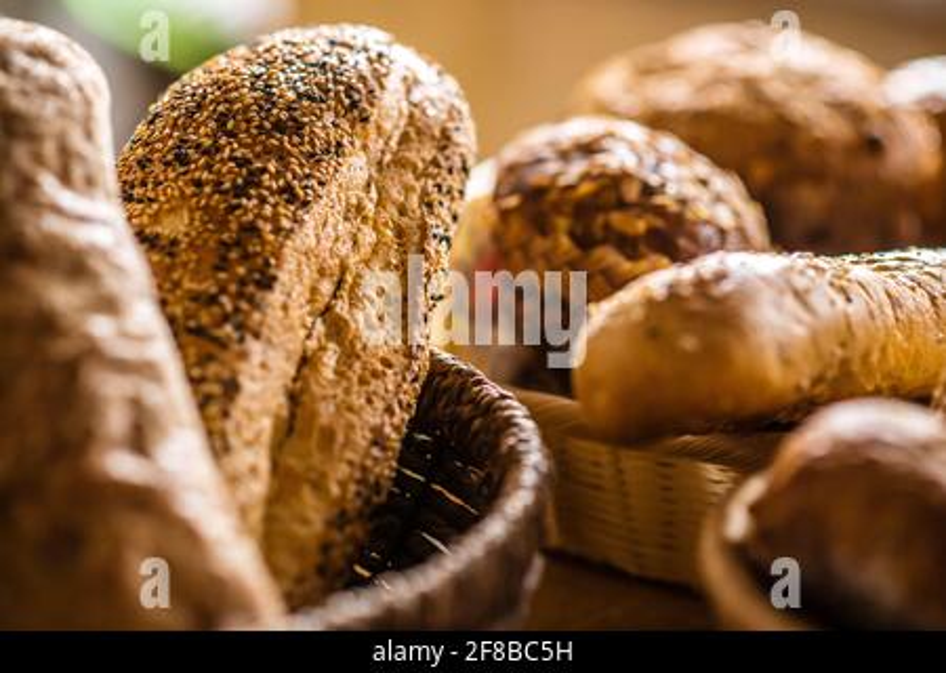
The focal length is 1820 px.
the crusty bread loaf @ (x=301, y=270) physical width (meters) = 0.099
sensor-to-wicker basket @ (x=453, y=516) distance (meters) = 0.627
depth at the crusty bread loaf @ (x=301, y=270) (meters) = 0.607
